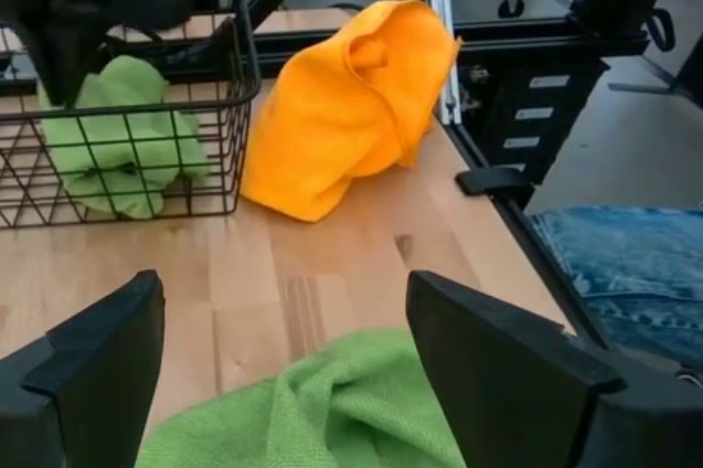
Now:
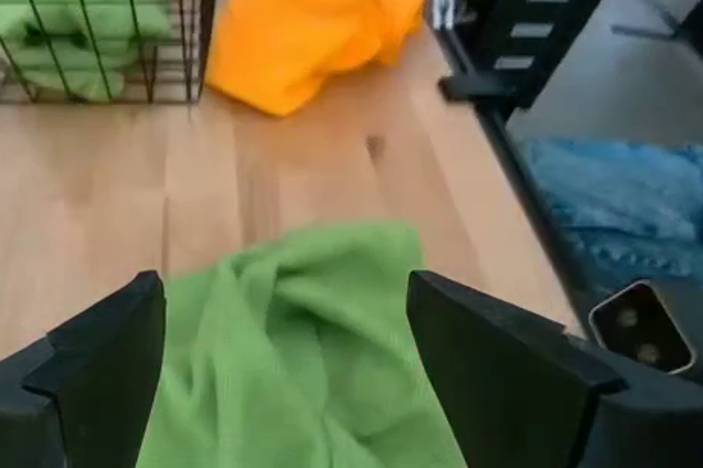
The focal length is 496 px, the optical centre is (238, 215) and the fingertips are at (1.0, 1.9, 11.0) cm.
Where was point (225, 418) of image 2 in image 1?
out of view
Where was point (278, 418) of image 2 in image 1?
out of view
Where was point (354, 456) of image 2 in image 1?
out of view
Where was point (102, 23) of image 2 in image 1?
[149, 155]
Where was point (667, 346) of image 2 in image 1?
out of view
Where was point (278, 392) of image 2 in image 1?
out of view
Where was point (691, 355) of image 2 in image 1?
out of view
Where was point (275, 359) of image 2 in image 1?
out of view
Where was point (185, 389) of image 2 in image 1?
out of view
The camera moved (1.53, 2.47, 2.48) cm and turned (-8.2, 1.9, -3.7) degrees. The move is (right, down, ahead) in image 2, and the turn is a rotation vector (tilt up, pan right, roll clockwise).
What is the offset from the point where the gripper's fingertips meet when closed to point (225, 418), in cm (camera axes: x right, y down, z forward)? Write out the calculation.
In image 1: out of view, so can't triangulate
Depth by eye ≈ 17.8 cm
Right of the camera = (x - centre x) × depth / focal length = (225 - 238) × 17.8 / 496 = -0.5 cm
Down from the camera = (y - centre y) × depth / focal length = (418 - 215) × 17.8 / 496 = 7.3 cm
From the fingertips = (right, down, depth) - fingertips = (-0.5, 7.3, 17.8) - (1.0, 1.9, 11.0) = (-1.5, 5.4, 6.8) cm
If I closed now, would that point be between the fingertips? no
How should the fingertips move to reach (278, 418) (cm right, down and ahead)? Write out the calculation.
In image 1: out of view, so can't triangulate
Depth by eye ≈ 18.2 cm
Right of the camera = (x - centre x) × depth / focal length = (278 - 238) × 18.2 / 496 = 1.5 cm
Down from the camera = (y - centre y) × depth / focal length = (418 - 215) × 18.2 / 496 = 7.4 cm
From the fingertips = (right, down, depth) - fingertips = (1.5, 7.4, 18.2) - (1.0, 1.9, 11.0) = (0.5, 5.5, 7.2) cm
If I closed now, would that point be between the fingertips? no
